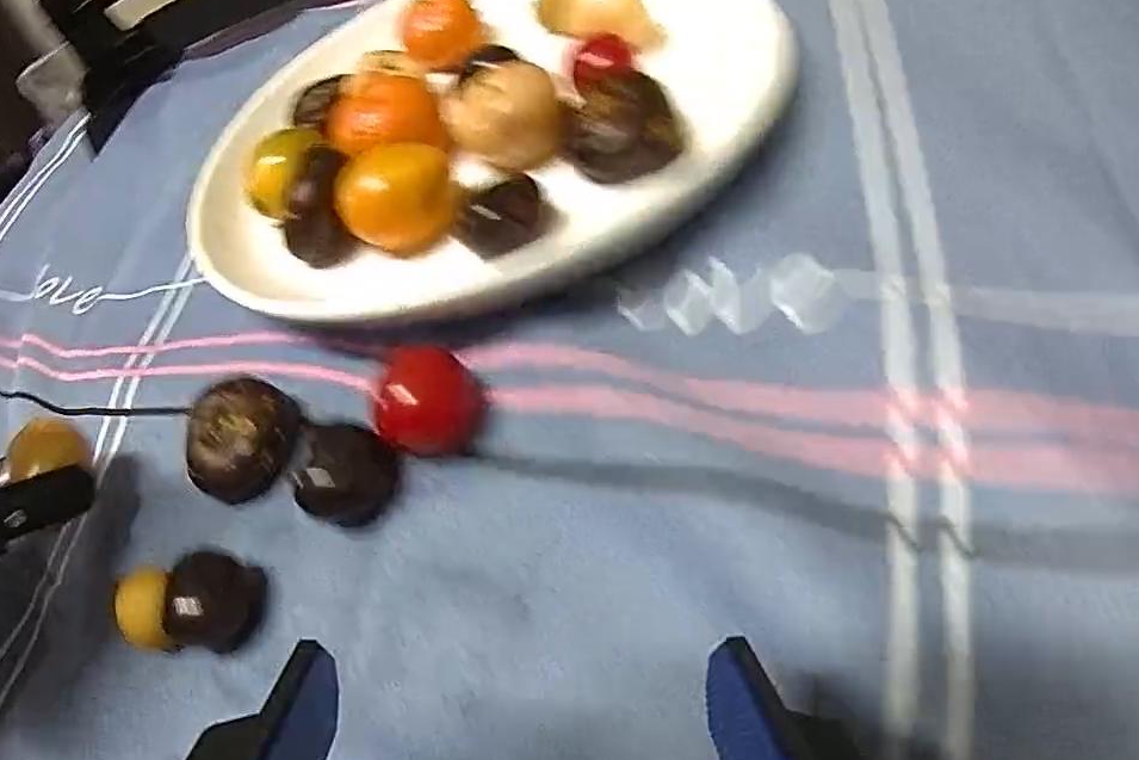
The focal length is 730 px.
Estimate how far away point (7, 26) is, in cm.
110.0
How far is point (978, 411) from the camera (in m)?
0.16
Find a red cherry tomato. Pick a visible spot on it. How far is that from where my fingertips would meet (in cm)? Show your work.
Where the fingertips would meet: at (533, 669), depth ~ 12.9 cm
Red cherry tomato: at (426, 406), depth ~ 20.3 cm
Ahead = object depth - fingertip depth = 20.3 - 12.9 = 7.4 cm
Right of the fingertips ~ -2.9 cm
Down from the fingertips ~ -5.4 cm
Distance = sqrt(ahead**2 + right**2 + down**2) = sqrt(7.4**2 + (-2.9)**2 + (-5.4)**2) = 9.6 cm
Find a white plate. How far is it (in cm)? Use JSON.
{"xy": [724, 61], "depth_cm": 24.7}
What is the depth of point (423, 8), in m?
0.31
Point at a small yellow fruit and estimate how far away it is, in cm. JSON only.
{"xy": [141, 594], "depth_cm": 20.8}
